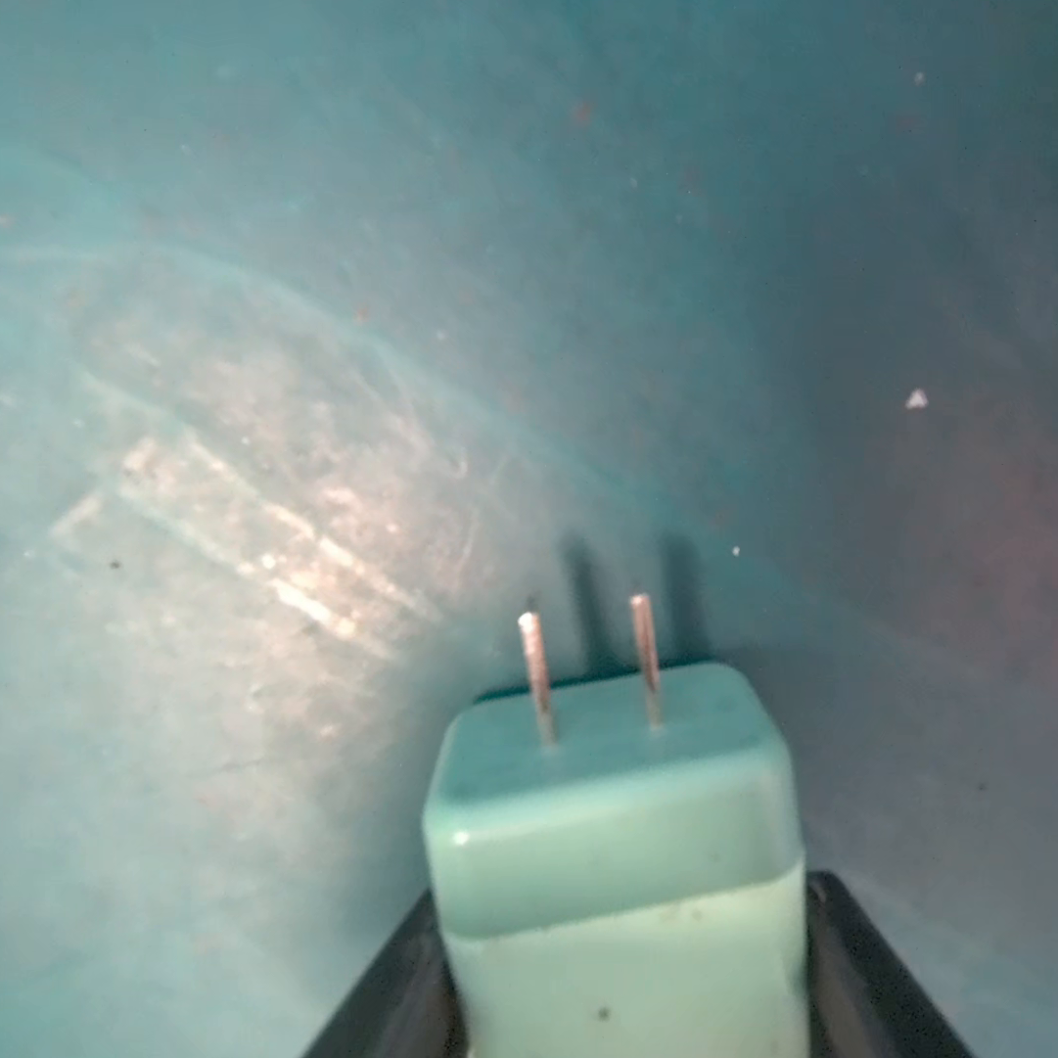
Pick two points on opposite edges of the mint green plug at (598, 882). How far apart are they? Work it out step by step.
Actual size ≈ 4.2 cm
Opposite edges: (438, 909), (802, 849)
Apparent size = sqrt((802 - 438)^2 + (909 - 849)^2) = 369 px
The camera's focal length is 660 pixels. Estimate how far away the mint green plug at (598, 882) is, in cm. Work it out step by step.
Distance = focal length * actual size / apparent size = 660 * 4.2 / 369 = 7.5 cm
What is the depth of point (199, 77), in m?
0.077
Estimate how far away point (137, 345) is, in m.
0.081
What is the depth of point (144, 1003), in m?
0.097
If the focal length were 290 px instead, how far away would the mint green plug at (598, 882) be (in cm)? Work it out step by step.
Distance = focal length * actual size / apparent size = 290 * 4.2 / 369 = 3.3 cm
